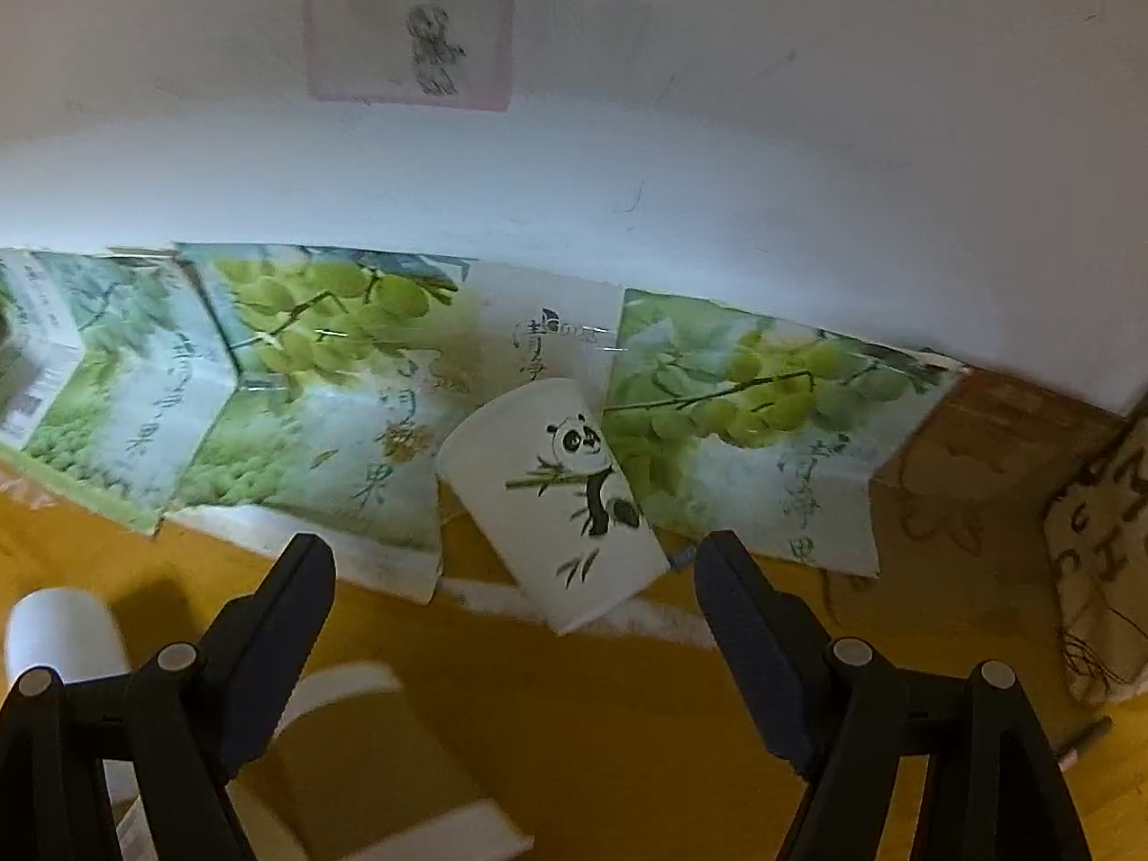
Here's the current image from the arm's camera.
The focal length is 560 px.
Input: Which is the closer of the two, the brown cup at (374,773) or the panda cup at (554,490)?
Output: The brown cup.
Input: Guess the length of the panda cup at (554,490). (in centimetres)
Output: Roughly 9.0 centimetres.
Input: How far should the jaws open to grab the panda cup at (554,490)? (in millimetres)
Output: Roughly 56 millimetres.
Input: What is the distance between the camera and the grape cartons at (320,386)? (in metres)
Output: Roughly 0.296 metres.
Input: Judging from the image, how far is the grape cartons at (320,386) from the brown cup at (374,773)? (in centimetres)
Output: Roughly 20.9 centimetres.
